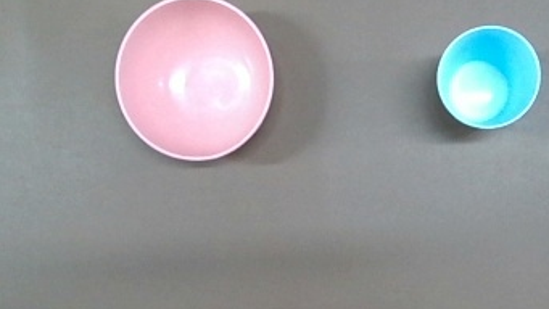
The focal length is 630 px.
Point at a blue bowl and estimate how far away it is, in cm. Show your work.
Position in the image: (490, 68)
Edge pixels: (488, 26), (488, 127)
Size in pixels = 127 − 26 = 101 px
Actual size ≈ 8.6 cm
Distance = focal length × actual size ÷ size in pixels = 630 × 8.6 ÷ 101 = 53.6 cm
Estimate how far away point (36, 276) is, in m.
0.60
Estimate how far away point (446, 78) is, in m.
0.51
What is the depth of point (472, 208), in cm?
55.9
